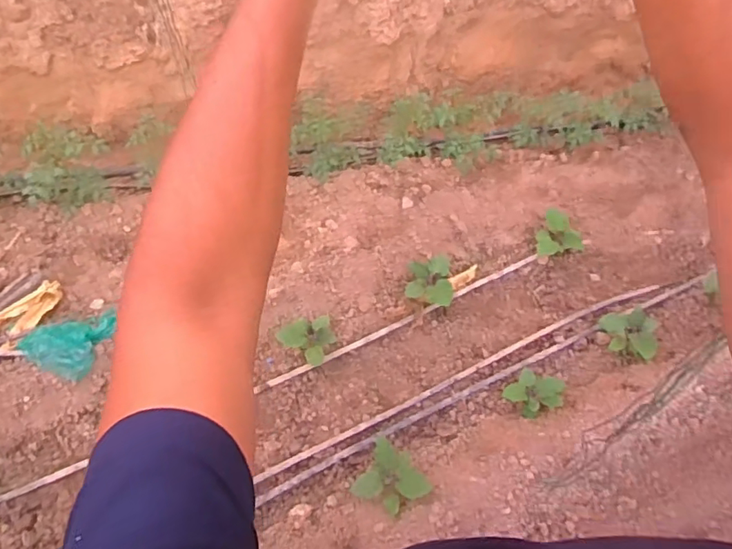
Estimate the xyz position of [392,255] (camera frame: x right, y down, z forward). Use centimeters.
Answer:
(10.0, -7.3, 210.2)

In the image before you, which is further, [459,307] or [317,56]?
[317,56]

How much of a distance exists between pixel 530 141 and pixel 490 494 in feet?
5.773

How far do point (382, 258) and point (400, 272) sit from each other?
0.084 meters

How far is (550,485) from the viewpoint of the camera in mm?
1644

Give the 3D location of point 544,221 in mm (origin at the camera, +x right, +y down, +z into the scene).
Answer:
(788, -233, 2423)

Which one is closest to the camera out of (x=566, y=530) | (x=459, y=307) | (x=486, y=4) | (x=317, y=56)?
(x=566, y=530)

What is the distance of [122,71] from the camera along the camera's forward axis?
2223 millimetres

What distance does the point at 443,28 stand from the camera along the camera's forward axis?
2.494 m

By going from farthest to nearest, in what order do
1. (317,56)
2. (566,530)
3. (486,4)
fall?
(486,4) > (317,56) > (566,530)

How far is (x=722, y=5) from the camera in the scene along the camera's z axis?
0.265 m

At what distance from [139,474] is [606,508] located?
1.813 meters

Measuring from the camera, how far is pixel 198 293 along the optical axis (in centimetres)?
31.9

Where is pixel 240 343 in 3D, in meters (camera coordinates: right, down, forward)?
(-0.076, 0.041, 0.332)

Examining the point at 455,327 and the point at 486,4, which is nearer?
the point at 455,327

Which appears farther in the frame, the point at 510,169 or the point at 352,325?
the point at 510,169

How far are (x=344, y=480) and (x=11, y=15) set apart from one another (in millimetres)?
2041

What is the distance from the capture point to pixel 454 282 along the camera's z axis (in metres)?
2.203

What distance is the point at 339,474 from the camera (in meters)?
1.693

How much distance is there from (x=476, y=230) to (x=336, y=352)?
84.6 centimetres

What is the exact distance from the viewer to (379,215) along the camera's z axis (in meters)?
2.393

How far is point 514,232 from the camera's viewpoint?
236.6cm

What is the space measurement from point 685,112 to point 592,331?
1980 mm
